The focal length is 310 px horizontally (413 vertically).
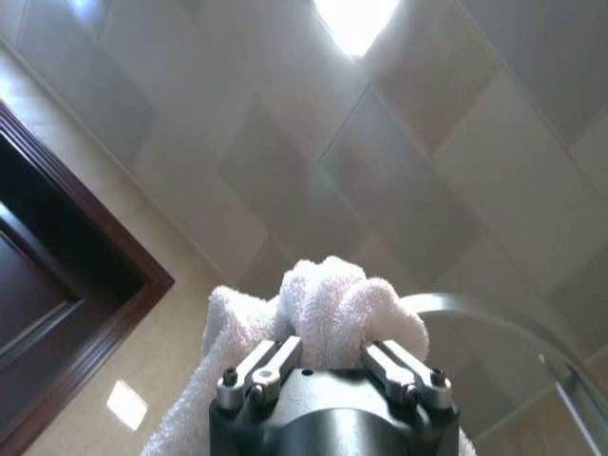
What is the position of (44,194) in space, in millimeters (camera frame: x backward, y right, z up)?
(-1077, -934, 93)

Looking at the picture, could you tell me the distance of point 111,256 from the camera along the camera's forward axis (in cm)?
110.9

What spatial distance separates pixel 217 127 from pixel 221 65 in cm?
17.6

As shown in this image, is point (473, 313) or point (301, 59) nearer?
point (473, 313)

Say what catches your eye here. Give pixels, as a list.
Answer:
- white towel (332, 304)

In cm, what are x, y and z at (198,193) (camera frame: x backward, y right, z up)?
(-130.2, -46.6, 11.7)

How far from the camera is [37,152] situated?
42.61 inches

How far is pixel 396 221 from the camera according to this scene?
3.895ft

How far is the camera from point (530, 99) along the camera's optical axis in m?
1.00

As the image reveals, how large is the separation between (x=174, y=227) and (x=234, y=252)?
280 millimetres

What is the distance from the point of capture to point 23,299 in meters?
0.93

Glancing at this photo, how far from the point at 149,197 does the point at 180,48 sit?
494mm

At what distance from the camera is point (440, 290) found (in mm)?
1228

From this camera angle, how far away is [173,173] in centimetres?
129.9

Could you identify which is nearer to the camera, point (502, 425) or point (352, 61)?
point (352, 61)

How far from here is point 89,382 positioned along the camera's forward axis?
32.87 inches

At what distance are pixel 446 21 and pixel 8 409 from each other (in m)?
1.49

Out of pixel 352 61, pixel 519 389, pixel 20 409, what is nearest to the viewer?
pixel 20 409
